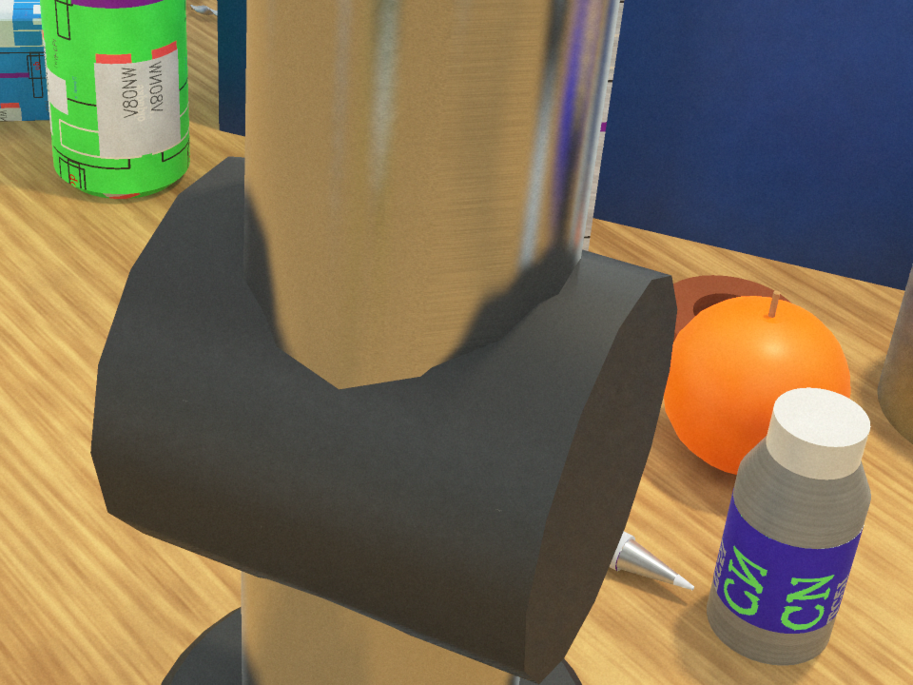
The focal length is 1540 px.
Tell me how far into the scene the bottle located at [792, 530] sits, measured from the camera. Answer in a sentence.
Answer: It's roughly 0.481 m from the lens.
Assess if point [333, 469] is at a larger distance from the camera than point [115, 128].
Answer: no
Would you say point [689, 467] is behind point [809, 451], depth-wise, from the camera's view?
Answer: yes
is point [777, 390] closer than 0.3 m to the camera
Answer: no
Say which is nearer to the lens: point [103, 68] or point [695, 353]. Tell me briefly.
Answer: point [695, 353]
how far is it point [333, 469] to the bottle located at [792, 530]
Tell me briefly.
Answer: ~0.206 m
